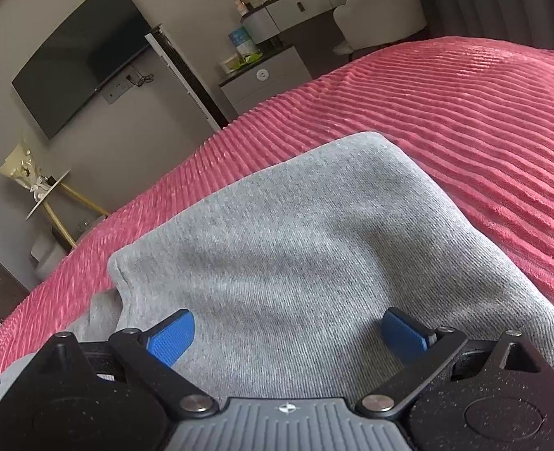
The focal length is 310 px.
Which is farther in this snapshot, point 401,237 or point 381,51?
point 381,51

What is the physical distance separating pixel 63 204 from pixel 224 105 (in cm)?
127.8

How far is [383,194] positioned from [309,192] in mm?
57

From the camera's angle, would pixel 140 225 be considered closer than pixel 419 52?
No

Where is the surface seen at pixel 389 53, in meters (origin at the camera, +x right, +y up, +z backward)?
(0.203, 0.322, -0.488)

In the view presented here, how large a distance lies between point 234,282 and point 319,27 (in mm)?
1488

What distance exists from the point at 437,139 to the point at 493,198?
98mm

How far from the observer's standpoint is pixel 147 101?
1.632 m

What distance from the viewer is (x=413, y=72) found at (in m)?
0.391

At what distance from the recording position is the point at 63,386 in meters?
0.052

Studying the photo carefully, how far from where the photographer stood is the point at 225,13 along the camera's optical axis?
1407mm

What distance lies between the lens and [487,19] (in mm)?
856

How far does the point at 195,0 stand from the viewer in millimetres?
1339

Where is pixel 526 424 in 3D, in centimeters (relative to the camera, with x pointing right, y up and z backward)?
(5.0, -3.9, -3.6)

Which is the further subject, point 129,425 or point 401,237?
point 401,237

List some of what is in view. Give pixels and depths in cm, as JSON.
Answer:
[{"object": "dark TV", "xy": [81, 56], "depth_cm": 133.6}, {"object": "white chair", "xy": [382, 15], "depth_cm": 105.0}, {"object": "gold-legged side table", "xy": [57, 222], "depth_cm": 150.5}, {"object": "grey dresser", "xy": [267, 77], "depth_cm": 132.6}, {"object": "pink ribbed bedspread", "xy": [510, 126], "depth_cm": 20.8}]

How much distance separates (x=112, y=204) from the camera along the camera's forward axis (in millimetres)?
1878

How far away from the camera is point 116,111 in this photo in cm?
161.9
